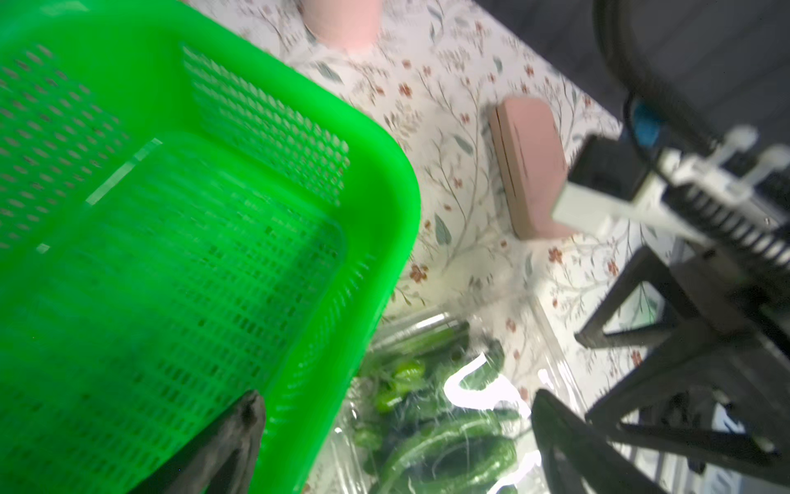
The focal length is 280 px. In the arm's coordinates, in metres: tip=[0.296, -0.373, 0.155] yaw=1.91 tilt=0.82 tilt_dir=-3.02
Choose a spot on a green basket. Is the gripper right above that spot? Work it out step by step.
Green basket: pixel (210, 203)
Spot straight below the gripper: (355, 370)
Gap right in the picture: about -0.132 m
Gap up in the picture: about 0.128 m
Picture right, in the arm's axes = (cos(yaw), sin(yaw)) = (cos(1.91), sin(1.91)) = (-0.333, 0.943)
Picture up, in the arm's axes = (-sin(yaw), cos(yaw)) = (-0.943, -0.333)
Move = gap right * picture right + gap up * picture up = -0.132 * (-0.333, 0.943) + 0.128 * (-0.943, -0.333) = (-0.077, -0.167) m
Target = tip + move = (0.296, -0.373) + (-0.077, -0.167) = (0.219, -0.540) m
Distance to move = sqrt((-0.077)^2 + (-0.167)^2) = 0.184 m
Lined up (within 0.02 m)? 0.184 >= 0.02, so no
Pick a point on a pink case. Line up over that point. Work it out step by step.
Pink case: pixel (530, 155)
Spot straight below the gripper: (355, 370)
Gap right in the picture: about 0.181 m
Gap up in the picture: about 0.203 m
Picture right, in the arm's axes = (cos(yaw), sin(yaw)) = (cos(1.91), sin(1.91)) = (-0.333, 0.943)
Picture up, in the arm's axes = (-sin(yaw), cos(yaw)) = (-0.943, -0.333)
Move = gap right * picture right + gap up * picture up = 0.181 * (-0.333, 0.943) + 0.203 * (-0.943, -0.333) = (-0.252, 0.103) m
Target = tip + move = (0.296, -0.373) + (-0.252, 0.103) = (0.044, -0.270) m
Distance to move = sqrt((-0.252)^2 + 0.103^2) = 0.272 m
Lined up already (within 0.02 m)? 0.272 >= 0.02, so no
